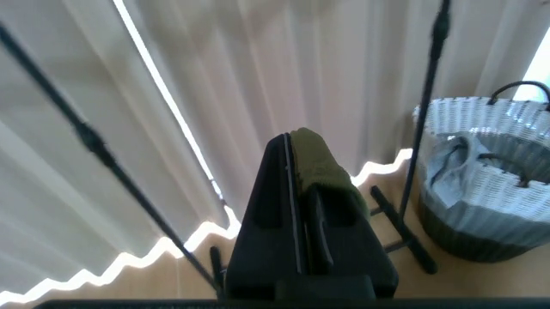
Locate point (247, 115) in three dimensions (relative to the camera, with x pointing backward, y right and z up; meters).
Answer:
(-0.900, -0.078, 0.120)

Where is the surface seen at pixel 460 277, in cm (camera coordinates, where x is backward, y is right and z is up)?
(-94.6, 64.0, -42.5)

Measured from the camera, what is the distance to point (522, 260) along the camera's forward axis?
948 mm

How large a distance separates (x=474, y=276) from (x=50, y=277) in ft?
5.387

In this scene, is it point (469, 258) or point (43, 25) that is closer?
point (43, 25)

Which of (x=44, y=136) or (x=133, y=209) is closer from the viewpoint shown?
(x=44, y=136)

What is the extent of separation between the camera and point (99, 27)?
0.652 m

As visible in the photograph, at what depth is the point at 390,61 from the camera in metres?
0.967

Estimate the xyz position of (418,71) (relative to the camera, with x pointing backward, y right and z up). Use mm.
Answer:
(-1026, 538, 297)

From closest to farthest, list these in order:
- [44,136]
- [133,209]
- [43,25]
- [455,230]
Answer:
1. [43,25]
2. [44,136]
3. [455,230]
4. [133,209]

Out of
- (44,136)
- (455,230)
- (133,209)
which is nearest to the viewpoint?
(44,136)

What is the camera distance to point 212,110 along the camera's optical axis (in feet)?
2.950

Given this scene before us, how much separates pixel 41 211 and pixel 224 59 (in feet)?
2.656

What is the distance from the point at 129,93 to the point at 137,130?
0.131 metres

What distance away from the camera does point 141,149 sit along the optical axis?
2.993 feet

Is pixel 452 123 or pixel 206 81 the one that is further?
pixel 452 123

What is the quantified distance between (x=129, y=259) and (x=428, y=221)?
124.7cm

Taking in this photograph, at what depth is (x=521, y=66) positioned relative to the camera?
1.156 m

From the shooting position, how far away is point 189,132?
2.894 feet

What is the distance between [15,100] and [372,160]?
1264mm

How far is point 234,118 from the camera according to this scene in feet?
3.029

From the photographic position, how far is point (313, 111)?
3.290ft

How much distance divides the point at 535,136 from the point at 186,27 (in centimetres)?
109.9
